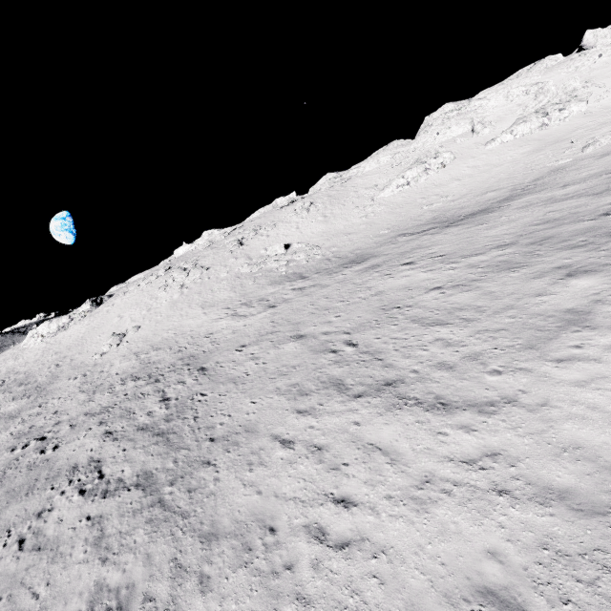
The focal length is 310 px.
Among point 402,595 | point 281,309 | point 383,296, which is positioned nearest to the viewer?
point 402,595

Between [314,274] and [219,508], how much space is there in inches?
910

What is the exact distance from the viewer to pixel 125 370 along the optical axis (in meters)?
25.8

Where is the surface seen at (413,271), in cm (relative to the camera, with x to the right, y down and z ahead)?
(733, -229, 2067)

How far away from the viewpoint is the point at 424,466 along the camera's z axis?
862 centimetres

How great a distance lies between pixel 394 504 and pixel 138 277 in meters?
62.1

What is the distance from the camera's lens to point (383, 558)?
278 inches

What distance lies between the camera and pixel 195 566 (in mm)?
8297

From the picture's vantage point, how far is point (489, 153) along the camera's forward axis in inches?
1640

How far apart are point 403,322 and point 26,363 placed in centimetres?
4817

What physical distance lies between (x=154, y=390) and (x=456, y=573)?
18.1 metres

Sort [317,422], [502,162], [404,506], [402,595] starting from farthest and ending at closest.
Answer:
[502,162] > [317,422] > [404,506] > [402,595]

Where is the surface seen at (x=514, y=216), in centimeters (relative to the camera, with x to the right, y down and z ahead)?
(1557, -666, 2280)

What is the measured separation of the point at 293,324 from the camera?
2059 centimetres

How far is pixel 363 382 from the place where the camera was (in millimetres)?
12734

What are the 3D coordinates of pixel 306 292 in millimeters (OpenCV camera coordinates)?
(122, -1097, 26000)

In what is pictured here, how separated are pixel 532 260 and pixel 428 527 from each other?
1439cm

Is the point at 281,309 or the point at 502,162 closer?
the point at 281,309

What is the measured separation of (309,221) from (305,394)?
36.5 meters

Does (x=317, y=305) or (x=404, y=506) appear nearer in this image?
(x=404, y=506)

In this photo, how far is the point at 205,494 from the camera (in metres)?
10.4

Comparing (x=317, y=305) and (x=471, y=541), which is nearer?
(x=471, y=541)

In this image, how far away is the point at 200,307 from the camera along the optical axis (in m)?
33.8
